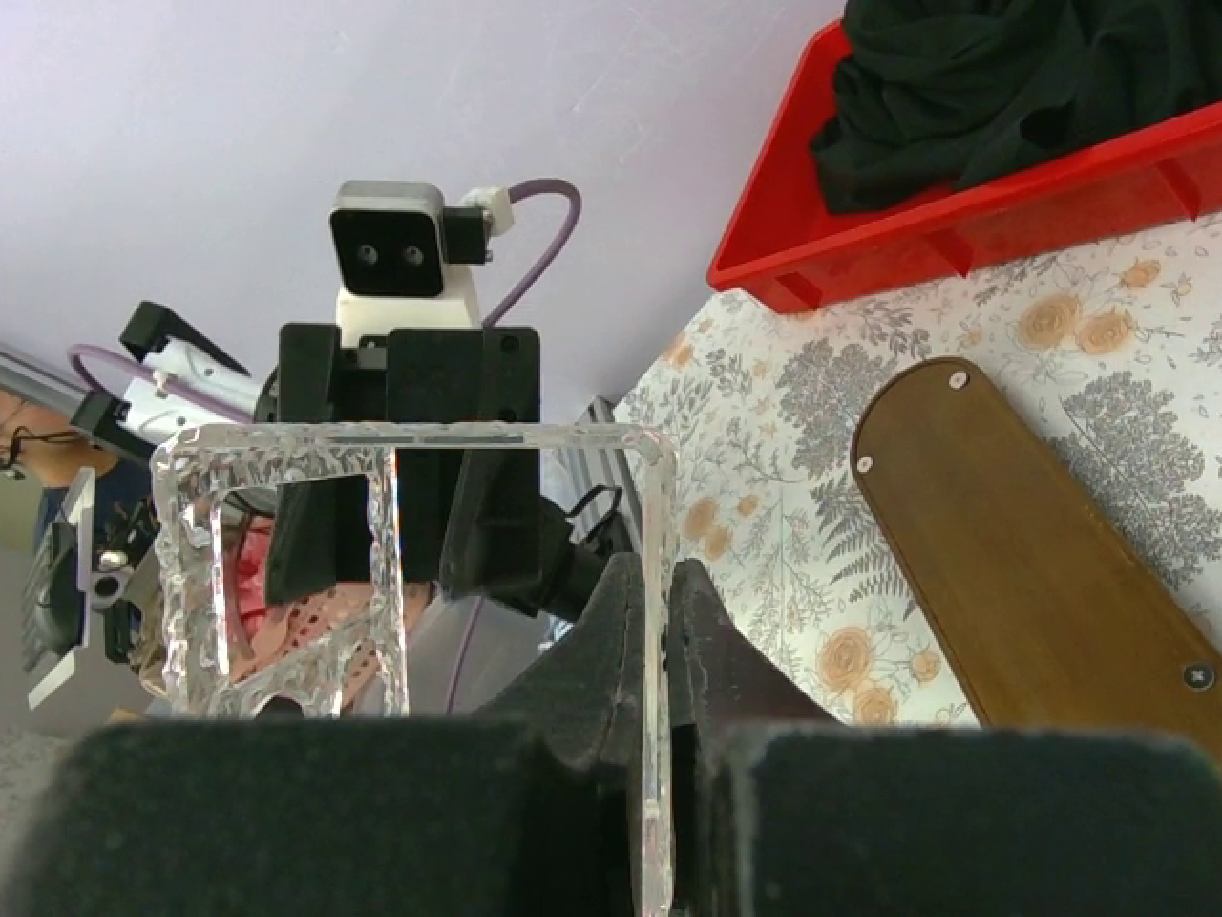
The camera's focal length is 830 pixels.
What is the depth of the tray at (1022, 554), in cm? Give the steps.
Physical size ≈ 10.0 cm
Edge pixels: (953, 670), (1122, 535)
Apparent size = sqrt((1122 - 953)^2 + (670 - 535)^2) = 216 px
Distance from the camera = focal length * physical size / apparent size = 830 * 10.0 / 216 = 38.4 cm
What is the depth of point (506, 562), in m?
0.297
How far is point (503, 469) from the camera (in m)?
0.302
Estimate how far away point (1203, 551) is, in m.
0.368
